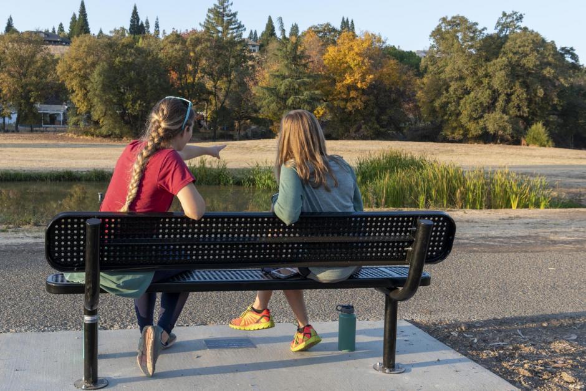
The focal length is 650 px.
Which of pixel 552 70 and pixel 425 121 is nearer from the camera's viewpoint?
pixel 552 70

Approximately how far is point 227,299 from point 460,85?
188ft

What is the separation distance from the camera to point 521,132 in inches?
2264

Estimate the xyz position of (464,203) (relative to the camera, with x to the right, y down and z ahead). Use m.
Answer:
(4.04, 0.19, 15.35)

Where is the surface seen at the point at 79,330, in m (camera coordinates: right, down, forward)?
(-1.51, 0.95, 4.62)

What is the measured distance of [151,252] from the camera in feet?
11.4

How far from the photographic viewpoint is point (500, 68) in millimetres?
56375

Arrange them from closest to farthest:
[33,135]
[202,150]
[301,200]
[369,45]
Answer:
[301,200] < [202,150] < [33,135] < [369,45]

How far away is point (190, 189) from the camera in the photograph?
345 cm

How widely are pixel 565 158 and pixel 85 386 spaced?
40.2 m

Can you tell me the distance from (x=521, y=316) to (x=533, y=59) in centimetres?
5493

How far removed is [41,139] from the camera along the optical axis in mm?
51094

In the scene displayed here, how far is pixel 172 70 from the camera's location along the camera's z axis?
64000 mm

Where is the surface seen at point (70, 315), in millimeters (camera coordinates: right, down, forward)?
(-1722, 927, 5051)

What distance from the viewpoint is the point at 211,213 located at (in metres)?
3.45

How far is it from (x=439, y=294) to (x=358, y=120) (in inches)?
2366

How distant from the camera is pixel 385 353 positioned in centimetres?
391

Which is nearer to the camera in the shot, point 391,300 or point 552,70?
point 391,300

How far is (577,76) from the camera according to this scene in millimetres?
67750

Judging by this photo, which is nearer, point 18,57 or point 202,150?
point 202,150

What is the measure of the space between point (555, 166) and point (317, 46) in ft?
133

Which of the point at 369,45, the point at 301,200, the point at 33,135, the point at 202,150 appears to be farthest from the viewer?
the point at 369,45

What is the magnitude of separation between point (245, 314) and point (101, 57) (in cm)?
5792
